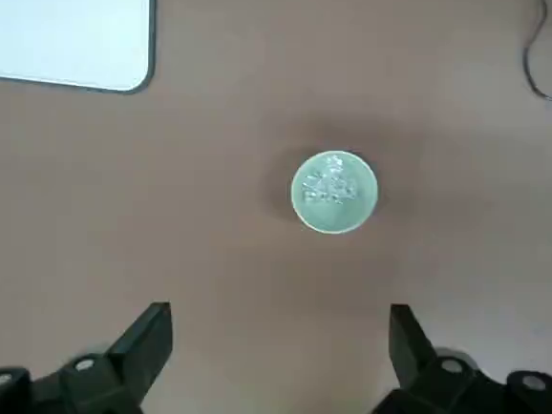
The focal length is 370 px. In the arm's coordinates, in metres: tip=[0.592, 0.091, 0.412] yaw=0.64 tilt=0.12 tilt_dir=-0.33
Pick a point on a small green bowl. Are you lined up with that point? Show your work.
Small green bowl: at (327, 217)
Where the gripper would land: (283, 163)
Offset right in the picture ≈ 0.065 m
Offset up in the picture ≈ -0.082 m
Picture right, in the arm's axes = (cos(yaw), sin(yaw)) = (cos(0.64), sin(0.64)) = (0.802, 0.597)
Picture up, in the arm's axes = (-sin(yaw), cos(yaw)) = (-0.597, 0.802)
Move = offset right × picture right + offset up × picture up = 0.065 × (0.802, 0.597) + (-0.082) × (-0.597, 0.802) = (0.101, -0.027) m
Goal = tip + move = (0.592, 0.091) + (0.101, -0.027) = (0.693, 0.064) m
Distance to move = √(0.101² + (-0.027)²) = 0.105 m
Lined up (within 0.02 m)? 0.105 ≥ 0.02, so no
